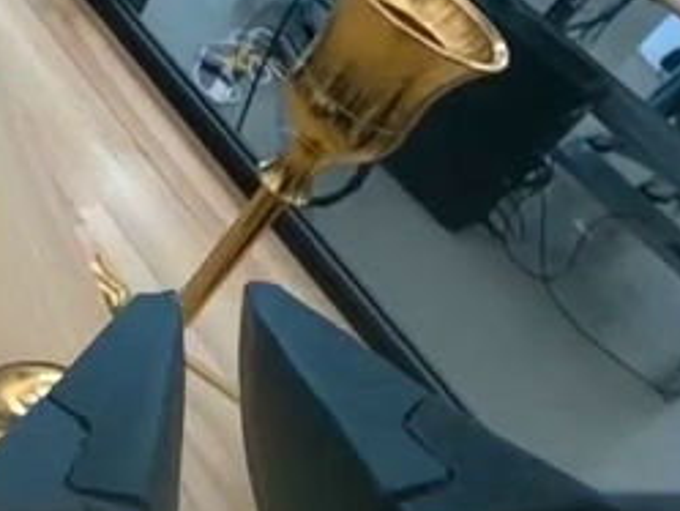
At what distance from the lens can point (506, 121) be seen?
2683 mm

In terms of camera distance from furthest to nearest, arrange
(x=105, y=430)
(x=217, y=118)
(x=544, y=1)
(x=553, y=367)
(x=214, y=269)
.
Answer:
(x=544, y=1) → (x=553, y=367) → (x=217, y=118) → (x=214, y=269) → (x=105, y=430)

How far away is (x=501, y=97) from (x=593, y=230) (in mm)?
954

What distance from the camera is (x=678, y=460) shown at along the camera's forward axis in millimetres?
2691

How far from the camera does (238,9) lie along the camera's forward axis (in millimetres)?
3096

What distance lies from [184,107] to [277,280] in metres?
0.17

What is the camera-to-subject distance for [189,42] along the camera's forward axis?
2.73 metres

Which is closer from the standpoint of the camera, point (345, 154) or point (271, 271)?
point (345, 154)

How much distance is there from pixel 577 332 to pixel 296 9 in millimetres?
1400

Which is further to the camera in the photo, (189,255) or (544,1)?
(544,1)

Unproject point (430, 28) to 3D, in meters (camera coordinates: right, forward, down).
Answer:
(0.015, 0.161, -0.040)

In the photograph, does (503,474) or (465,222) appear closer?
(503,474)

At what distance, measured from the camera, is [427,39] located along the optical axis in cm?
15.9

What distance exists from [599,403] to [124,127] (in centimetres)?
223.9

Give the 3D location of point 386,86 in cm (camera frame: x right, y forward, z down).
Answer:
(0.7, 15.6, -2.9)

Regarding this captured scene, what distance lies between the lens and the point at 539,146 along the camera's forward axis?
8.827 ft

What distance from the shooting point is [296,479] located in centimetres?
8.6

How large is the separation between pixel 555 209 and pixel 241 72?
1315mm

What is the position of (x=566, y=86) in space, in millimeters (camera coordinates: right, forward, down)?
(602, 2590, -471)

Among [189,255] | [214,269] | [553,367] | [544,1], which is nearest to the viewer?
[214,269]

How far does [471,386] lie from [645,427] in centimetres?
62.2

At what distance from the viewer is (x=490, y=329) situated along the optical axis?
259.8 centimetres

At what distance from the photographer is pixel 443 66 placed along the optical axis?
0.15 meters
